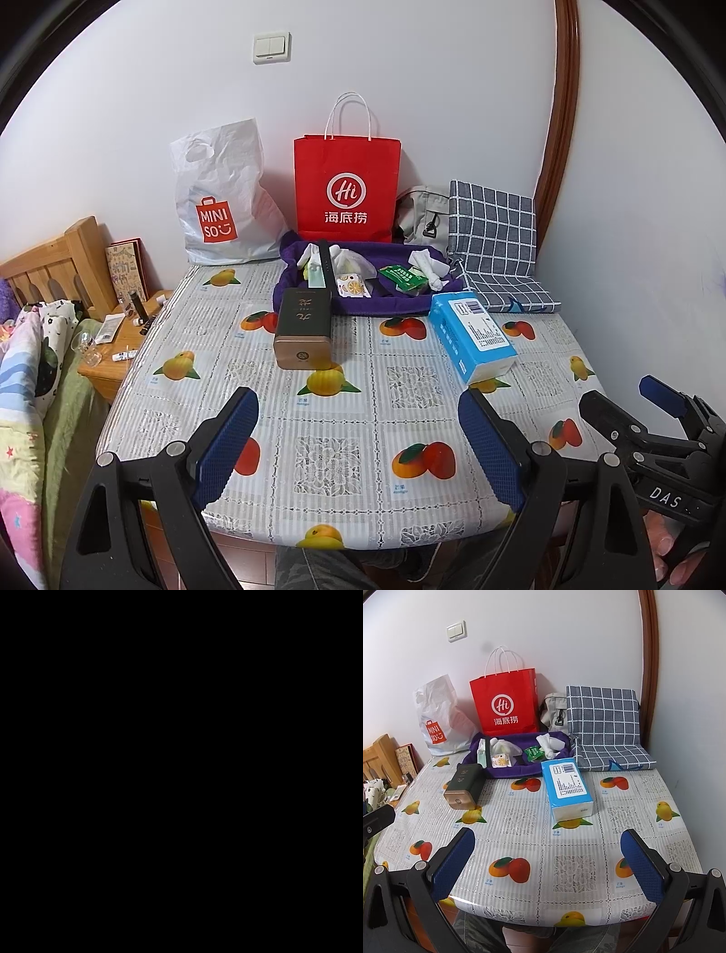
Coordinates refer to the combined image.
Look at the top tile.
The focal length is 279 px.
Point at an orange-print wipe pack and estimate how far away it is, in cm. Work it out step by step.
Pixel: (354, 286)
Edges: (337, 285), (365, 285)
Size in pixels = 365 − 337 = 28 px
Actual size ≈ 5.5 cm
Depth = focal length × actual size / size in pixels = 279 × 5.5 / 28 = 54.8 cm
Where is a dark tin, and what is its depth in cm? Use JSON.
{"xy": [303, 329], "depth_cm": 38.0}
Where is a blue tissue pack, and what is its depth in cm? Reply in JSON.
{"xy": [472, 336], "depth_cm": 39.8}
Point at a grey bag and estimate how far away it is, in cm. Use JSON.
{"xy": [425, 213], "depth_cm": 63.0}
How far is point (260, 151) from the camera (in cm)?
45.2
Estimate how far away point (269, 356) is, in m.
0.420
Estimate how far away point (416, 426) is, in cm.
34.6
